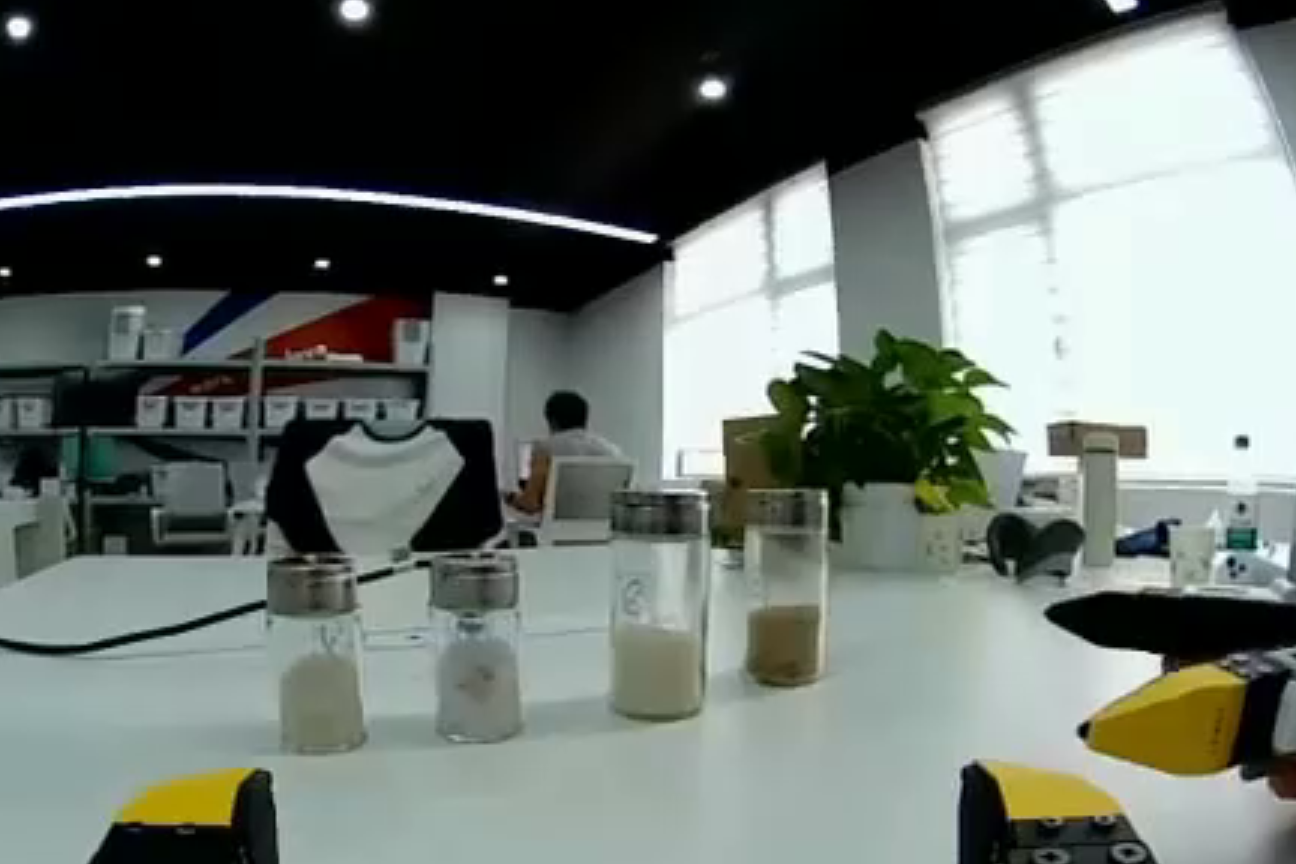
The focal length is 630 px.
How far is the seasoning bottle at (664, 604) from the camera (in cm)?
32.5
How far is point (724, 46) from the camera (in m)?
2.431
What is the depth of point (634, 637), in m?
0.319
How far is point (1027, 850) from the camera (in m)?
0.069
